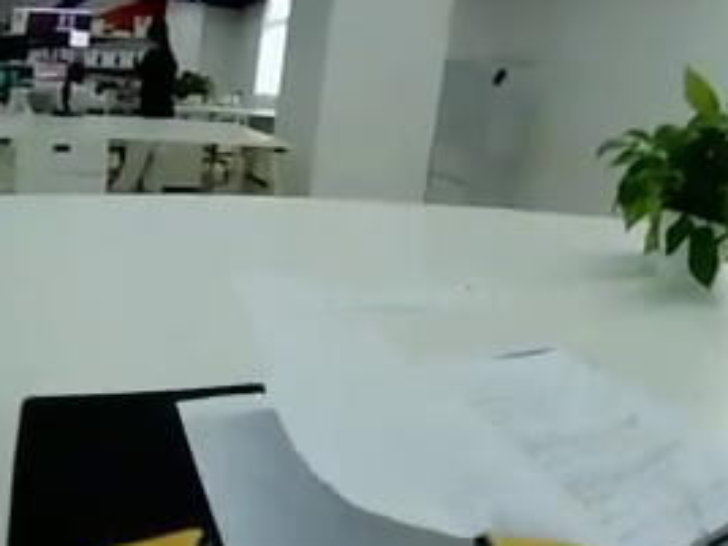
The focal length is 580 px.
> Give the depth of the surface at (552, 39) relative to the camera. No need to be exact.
128 inches
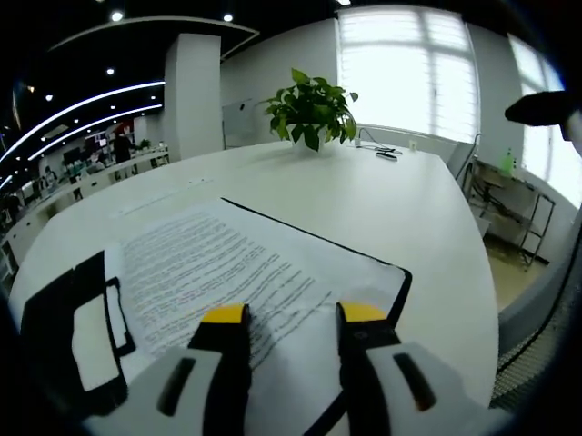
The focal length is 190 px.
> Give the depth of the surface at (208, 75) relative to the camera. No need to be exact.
81 inches
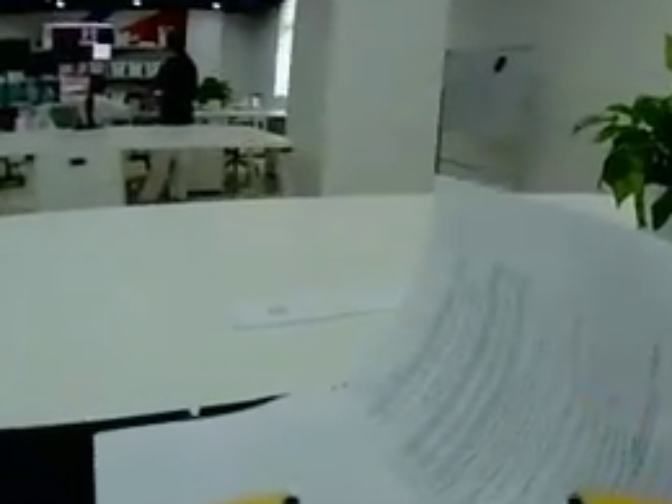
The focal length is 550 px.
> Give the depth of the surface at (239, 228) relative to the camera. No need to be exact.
35 inches
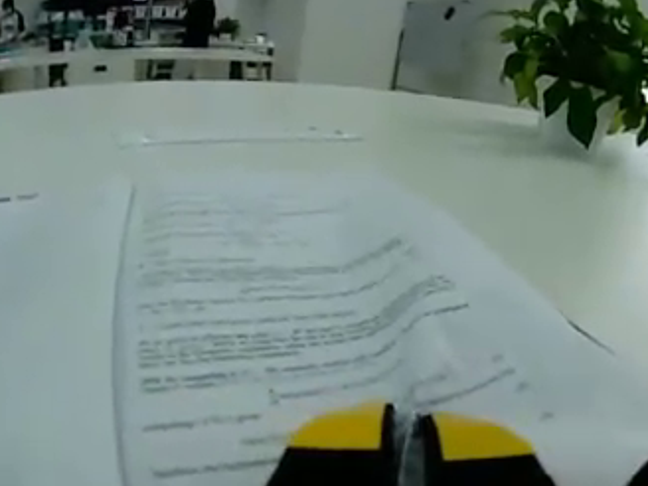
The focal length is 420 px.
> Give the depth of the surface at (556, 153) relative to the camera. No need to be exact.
24 inches
